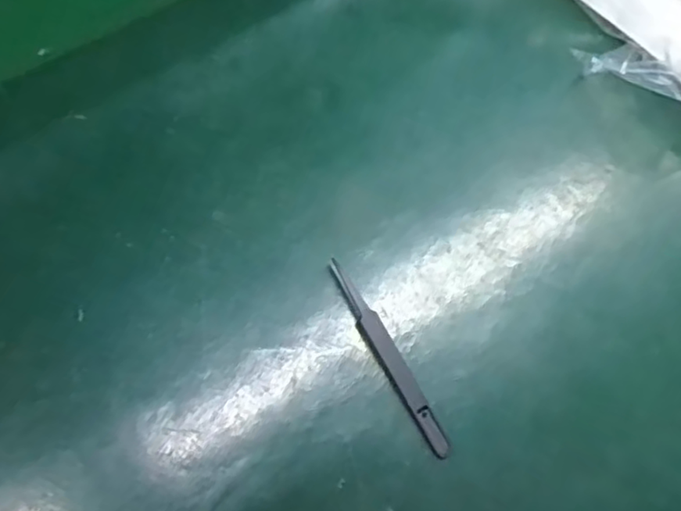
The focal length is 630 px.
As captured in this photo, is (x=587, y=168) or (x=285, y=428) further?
(x=587, y=168)

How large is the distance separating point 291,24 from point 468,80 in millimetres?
109

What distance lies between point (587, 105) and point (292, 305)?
20.8cm

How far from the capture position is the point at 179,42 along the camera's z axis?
0.368 meters

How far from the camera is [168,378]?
32.1cm

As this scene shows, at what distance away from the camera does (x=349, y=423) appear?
1.054 feet

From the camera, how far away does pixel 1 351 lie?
1.071ft

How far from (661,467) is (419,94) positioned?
0.770ft

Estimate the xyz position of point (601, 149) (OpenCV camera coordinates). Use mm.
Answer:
(151, -61, 373)

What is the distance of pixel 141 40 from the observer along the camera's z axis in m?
0.368

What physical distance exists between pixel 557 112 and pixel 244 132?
0.596 feet

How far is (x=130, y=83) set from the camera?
36.1cm

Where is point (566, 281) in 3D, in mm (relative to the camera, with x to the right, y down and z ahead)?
(124, 14, 351)

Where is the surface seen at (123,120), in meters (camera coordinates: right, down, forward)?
(-0.124, -0.077, 0.354)

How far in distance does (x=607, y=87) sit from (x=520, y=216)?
3.75 inches

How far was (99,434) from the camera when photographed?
31.2cm

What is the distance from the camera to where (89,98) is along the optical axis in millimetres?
356

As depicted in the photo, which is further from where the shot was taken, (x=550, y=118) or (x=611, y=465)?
(x=550, y=118)

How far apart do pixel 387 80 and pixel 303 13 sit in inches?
2.54

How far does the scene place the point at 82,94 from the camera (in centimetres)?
35.6

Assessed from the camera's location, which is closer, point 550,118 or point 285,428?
point 285,428
